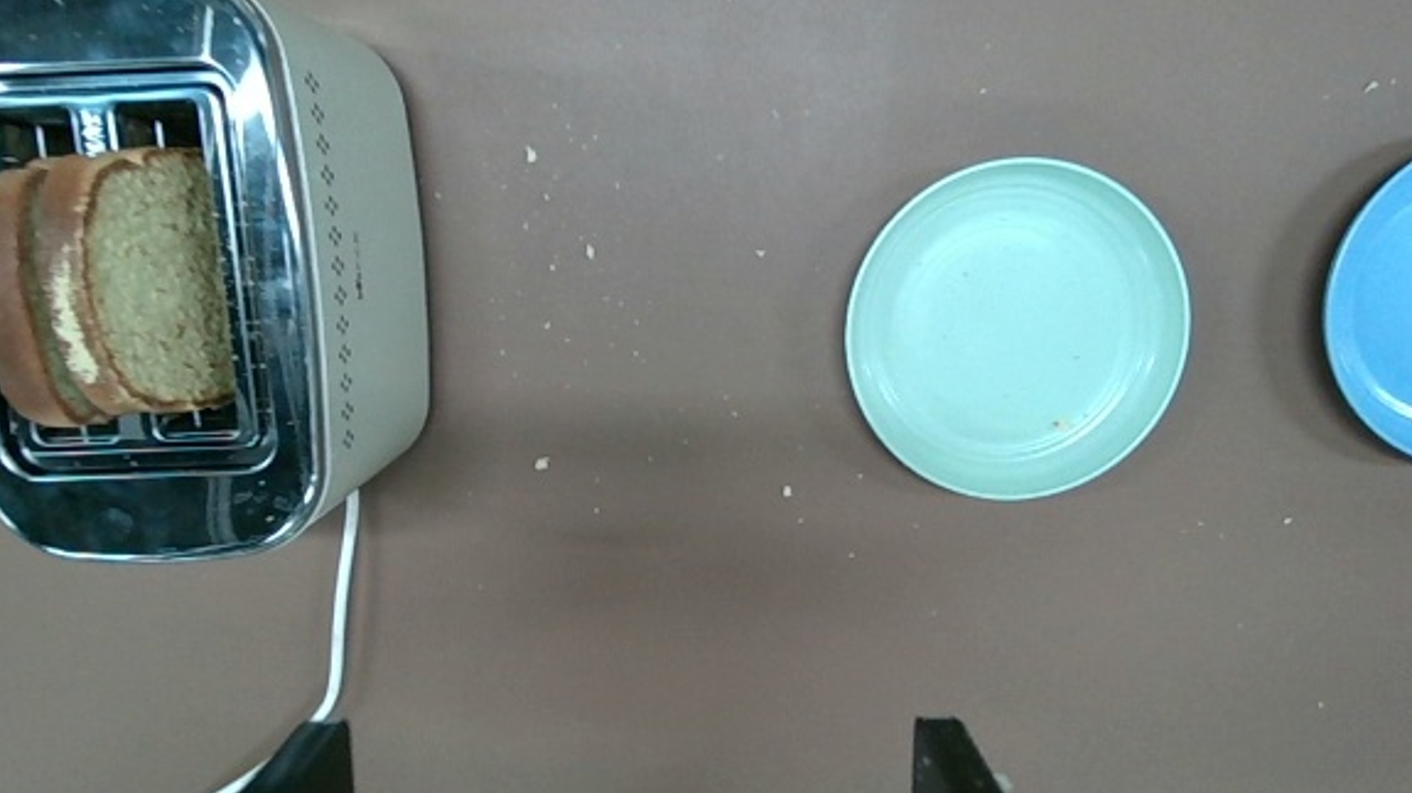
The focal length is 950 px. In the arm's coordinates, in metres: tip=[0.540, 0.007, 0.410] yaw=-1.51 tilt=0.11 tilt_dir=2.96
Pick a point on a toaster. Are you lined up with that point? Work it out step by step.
Toaster: pixel (94, 50)
Spot straight below the gripper: (697, 347)
Error right in the image: about -0.231 m
Error up in the image: about 0.151 m
Image right, in the arm's axes = (cos(yaw), sin(yaw)) = (cos(-1.51), sin(-1.51)) = (0.061, -0.998)
Image up, in the arm's axes = (-sin(yaw), cos(yaw)) = (0.998, 0.061)
Move = error right * image right + error up * image up = -0.231 * (0.061, -0.998) + 0.151 * (0.998, 0.061) = (0.137, 0.240) m
New position = tip + move = (0.540, 0.007) + (0.137, 0.240) = (0.677, 0.247) m
Distance to move = sqrt(0.137^2 + 0.240^2) = 0.276 m
Lined up (within 0.02 m)? 0.276 >= 0.02, so no
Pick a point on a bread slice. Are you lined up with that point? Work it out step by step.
Bread slice: pixel (128, 227)
Spot straight below the gripper: (697, 347)
Error right in the image: about -0.212 m
Error up in the image: about 0.083 m
Image right, in the arm's axes = (cos(yaw), sin(yaw)) = (cos(-1.51), sin(-1.51)) = (0.061, -0.998)
Image up, in the arm's axes = (-sin(yaw), cos(yaw)) = (0.998, 0.061)
Move = error right * image right + error up * image up = -0.212 * (0.061, -0.998) + 0.083 * (0.998, 0.061) = (0.070, 0.217) m
New position = tip + move = (0.540, 0.007) + (0.070, 0.217) = (0.610, 0.224) m
Distance to move = sqrt(0.070^2 + 0.217^2) = 0.228 m
Lined up (within 0.02 m)? 0.228 >= 0.02, so no
